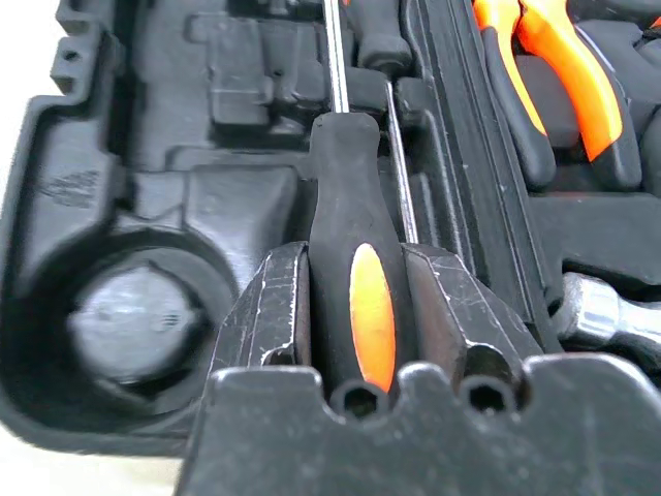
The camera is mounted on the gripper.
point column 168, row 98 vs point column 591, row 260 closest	Point column 591, row 260.
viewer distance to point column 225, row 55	6.0 inches.
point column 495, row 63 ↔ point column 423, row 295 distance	4.9 inches.
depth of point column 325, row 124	4.6 inches.
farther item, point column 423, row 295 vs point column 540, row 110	Point column 540, row 110.
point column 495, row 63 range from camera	6.4 inches.
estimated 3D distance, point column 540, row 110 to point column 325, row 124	3.9 inches.
